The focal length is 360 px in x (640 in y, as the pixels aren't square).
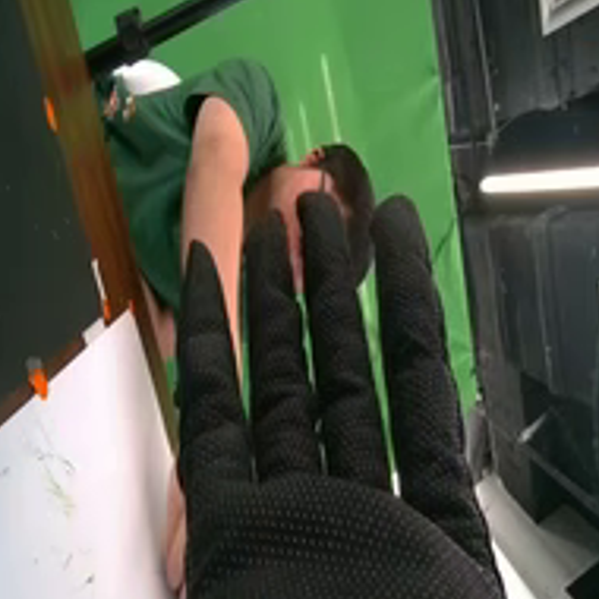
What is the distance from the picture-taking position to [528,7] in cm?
177.2

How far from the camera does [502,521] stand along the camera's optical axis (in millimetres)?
2983

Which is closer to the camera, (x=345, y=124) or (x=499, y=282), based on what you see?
(x=345, y=124)

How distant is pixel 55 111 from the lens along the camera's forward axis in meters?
0.351

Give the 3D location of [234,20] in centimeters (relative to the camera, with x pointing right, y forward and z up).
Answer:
(-21.9, 124.7, 53.7)

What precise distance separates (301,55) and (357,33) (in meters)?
0.213

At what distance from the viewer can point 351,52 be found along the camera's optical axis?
4.215 feet

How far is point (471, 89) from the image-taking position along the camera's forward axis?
2214 mm

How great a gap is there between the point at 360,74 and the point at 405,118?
7.35 inches

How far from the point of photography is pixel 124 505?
0.318 metres

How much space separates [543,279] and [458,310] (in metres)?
0.902

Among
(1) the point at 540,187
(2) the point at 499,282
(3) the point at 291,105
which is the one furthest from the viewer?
(2) the point at 499,282

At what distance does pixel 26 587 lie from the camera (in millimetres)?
204

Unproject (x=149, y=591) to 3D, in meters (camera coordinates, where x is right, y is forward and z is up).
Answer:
(-0.136, 0.327, -0.150)

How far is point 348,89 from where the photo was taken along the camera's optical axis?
1.283 m

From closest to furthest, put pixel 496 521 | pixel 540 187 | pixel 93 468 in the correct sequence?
pixel 93 468 < pixel 540 187 < pixel 496 521

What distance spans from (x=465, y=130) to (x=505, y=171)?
49.1 centimetres

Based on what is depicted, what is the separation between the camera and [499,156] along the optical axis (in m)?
2.102

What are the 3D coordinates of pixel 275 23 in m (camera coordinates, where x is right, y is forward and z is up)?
(-0.080, 1.259, 0.540)

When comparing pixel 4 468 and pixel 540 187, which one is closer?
pixel 4 468

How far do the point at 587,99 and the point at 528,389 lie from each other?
1464 millimetres

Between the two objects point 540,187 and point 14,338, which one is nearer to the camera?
point 14,338

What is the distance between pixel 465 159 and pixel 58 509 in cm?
251.4
